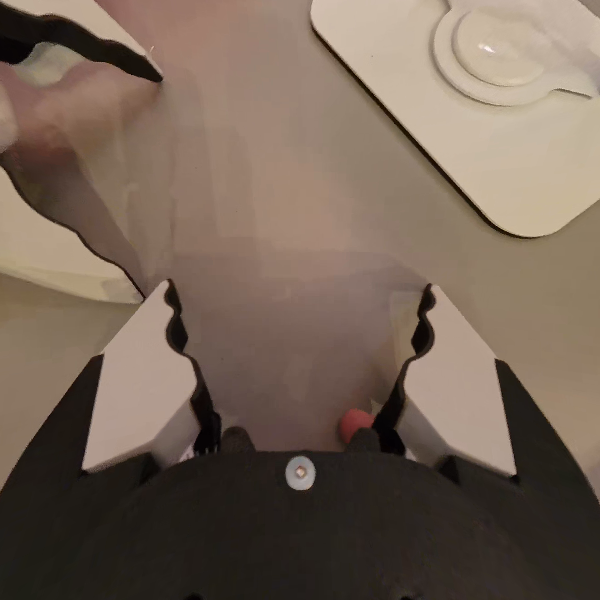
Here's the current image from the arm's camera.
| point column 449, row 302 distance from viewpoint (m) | 0.108 |
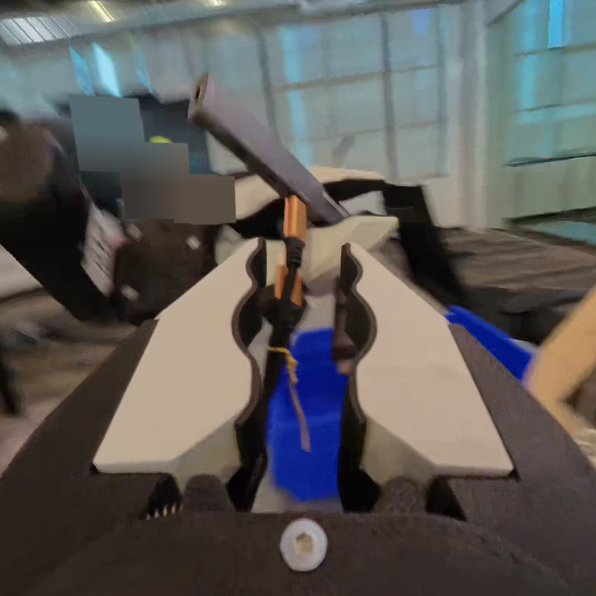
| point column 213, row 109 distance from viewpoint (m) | 0.132 |
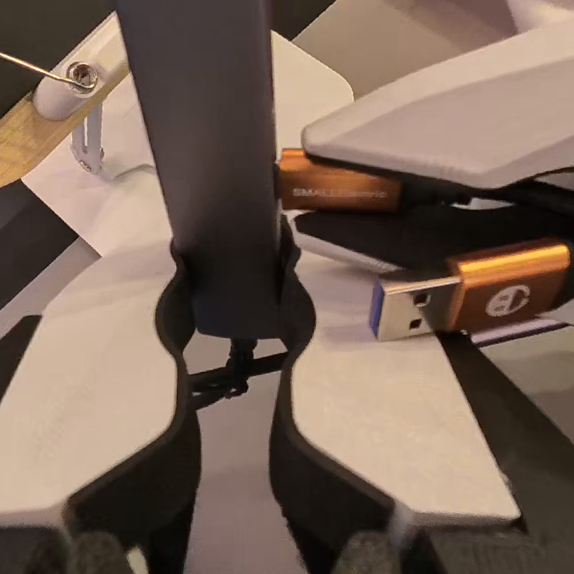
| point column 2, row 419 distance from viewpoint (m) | 0.071 |
